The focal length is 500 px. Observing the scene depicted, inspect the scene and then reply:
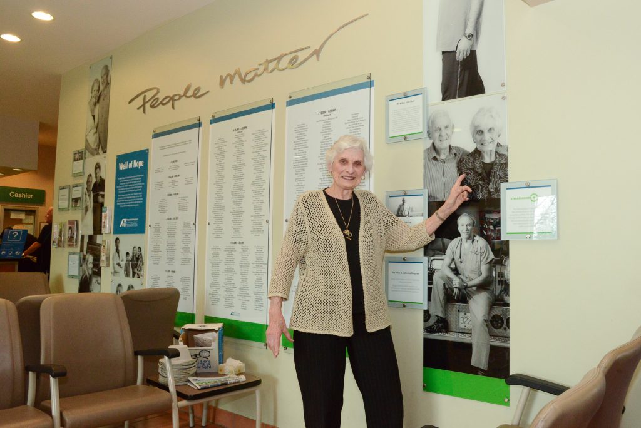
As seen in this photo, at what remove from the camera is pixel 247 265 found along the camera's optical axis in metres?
3.38

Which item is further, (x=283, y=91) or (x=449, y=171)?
(x=283, y=91)

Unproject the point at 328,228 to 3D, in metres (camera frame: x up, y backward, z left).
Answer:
(-0.06, -2.27, -0.04)

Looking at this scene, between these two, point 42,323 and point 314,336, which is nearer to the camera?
point 314,336

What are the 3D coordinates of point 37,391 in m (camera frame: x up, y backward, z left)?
(-0.94, -2.68, 1.50)

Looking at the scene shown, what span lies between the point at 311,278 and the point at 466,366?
819 mm

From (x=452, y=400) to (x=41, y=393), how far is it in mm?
2129

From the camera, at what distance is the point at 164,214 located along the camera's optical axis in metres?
4.11

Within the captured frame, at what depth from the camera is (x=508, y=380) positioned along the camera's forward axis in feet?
6.74

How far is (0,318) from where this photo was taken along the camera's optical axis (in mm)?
2432

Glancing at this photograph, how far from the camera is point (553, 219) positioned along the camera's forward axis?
210cm

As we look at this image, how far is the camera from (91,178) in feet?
16.6

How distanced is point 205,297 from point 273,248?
32.0 inches

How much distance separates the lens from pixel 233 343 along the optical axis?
3.47m

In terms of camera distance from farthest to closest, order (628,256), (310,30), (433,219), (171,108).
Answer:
(171,108)
(310,30)
(433,219)
(628,256)

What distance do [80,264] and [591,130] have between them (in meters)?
4.63

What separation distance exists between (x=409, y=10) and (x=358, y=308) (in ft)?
5.15

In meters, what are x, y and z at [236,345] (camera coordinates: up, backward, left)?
(-0.89, -3.44, 0.57)

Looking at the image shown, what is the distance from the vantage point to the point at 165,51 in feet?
14.0

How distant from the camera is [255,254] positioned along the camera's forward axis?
3.33 meters

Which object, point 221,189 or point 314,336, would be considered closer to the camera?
point 314,336

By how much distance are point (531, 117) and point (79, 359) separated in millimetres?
2513

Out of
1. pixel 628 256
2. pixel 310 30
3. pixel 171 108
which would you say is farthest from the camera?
pixel 171 108
